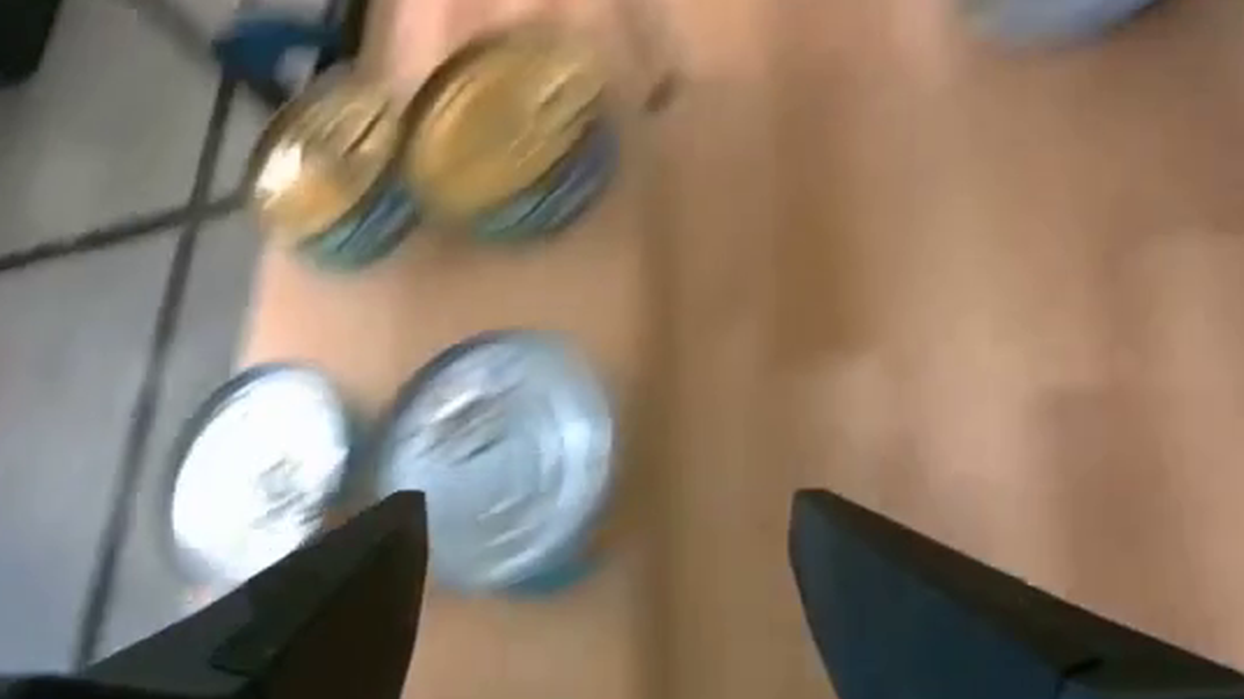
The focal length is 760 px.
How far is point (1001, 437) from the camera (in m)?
0.247
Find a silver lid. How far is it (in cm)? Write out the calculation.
Position in the image: (258, 472)
Opposite edges: (218, 584), (296, 368)
Size in the image = sqrt((296 - 218)^2 + (584 - 368)^2) = 230 px
Real size: about 8.3 cm
Depth = focal length * real size / size in the image = 760 * 8.3 / 230 = 27.4 cm
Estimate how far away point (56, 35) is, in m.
2.717
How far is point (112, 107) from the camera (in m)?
2.375
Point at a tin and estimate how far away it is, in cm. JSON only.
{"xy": [511, 138], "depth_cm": 28.2}
